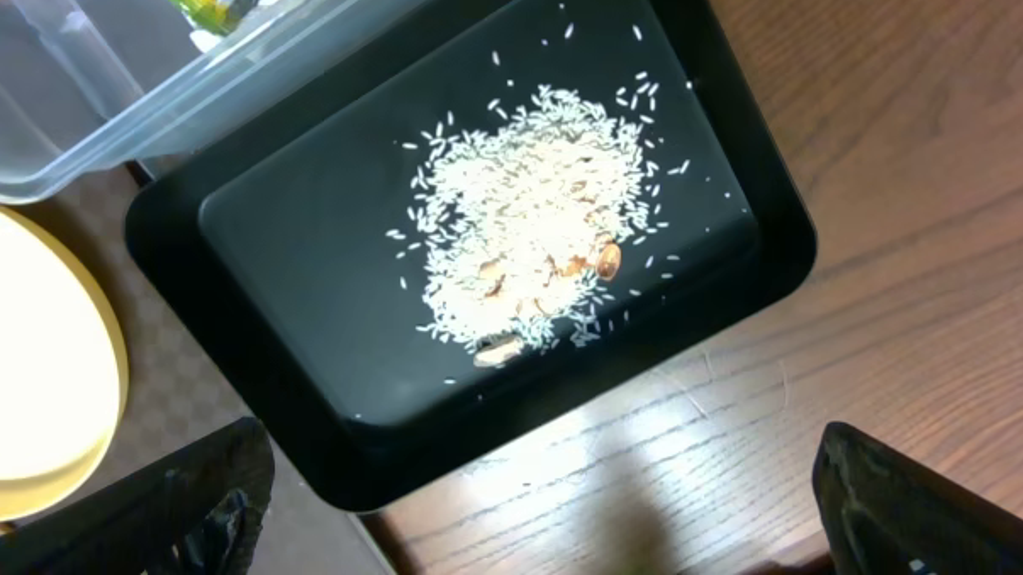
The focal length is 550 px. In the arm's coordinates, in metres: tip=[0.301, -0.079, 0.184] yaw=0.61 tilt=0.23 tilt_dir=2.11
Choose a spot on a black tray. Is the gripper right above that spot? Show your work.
Black tray: pixel (263, 251)
Where the gripper would land: (532, 260)
Offset right in the image ≈ -0.139 m
Offset up in the image ≈ 0.004 m
Image right, in the arm's axes = (cos(yaw), sin(yaw)) = (cos(0.61), sin(0.61)) = (0.820, 0.573)
Image up, in the arm's axes = (-sin(yaw), cos(yaw)) = (-0.573, 0.820)
Move = offset right × image right + offset up × image up = -0.139 × (0.820, 0.573) + 0.004 × (-0.573, 0.820) = (-0.116, -0.076) m
New position = tip + move = (0.301, -0.079) + (-0.116, -0.076) = (0.185, -0.155) m
Distance to move = √((-0.116)² + (-0.076)²) = 0.139 m
Lined up (within 0.02 m)? 0.139 ≥ 0.02, so no
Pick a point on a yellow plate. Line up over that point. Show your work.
Yellow plate: pixel (60, 336)
Where the gripper would land: (532, 260)
Offset right in the image ≈ -0.255 m
Offset up in the image ≈ -0.043 m
Image right, in the arm's axes = (cos(yaw), sin(yaw)) = (cos(0.61), sin(0.61)) = (0.820, 0.573)
Image up, in the arm's axes = (-sin(yaw), cos(yaw)) = (-0.573, 0.820)
Move = offset right × image right + offset up × image up = -0.255 × (0.820, 0.573) + (-0.043) × (-0.573, 0.820) = (-0.184, -0.181) m
New position = tip + move = (0.301, -0.079) + (-0.184, -0.181) = (0.117, -0.260) m
Distance to move = √((-0.184)² + (-0.181)²) = 0.258 m
Lined up to begin with (within 0.02 m)? 0.258 ≥ 0.02, so no
